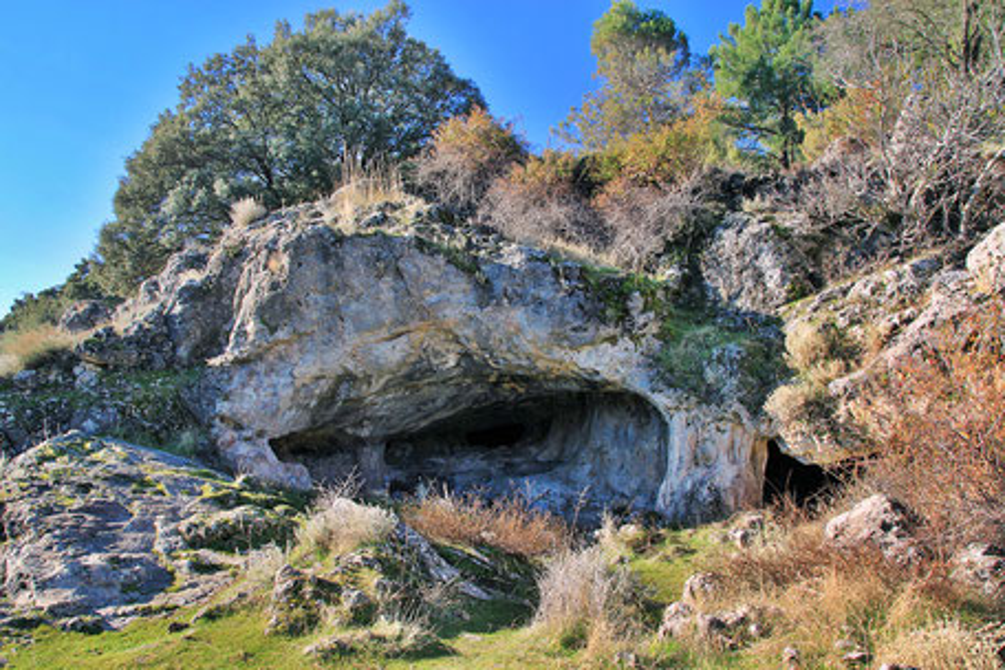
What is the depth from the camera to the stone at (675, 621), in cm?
498.0
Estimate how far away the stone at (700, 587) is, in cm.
551.6
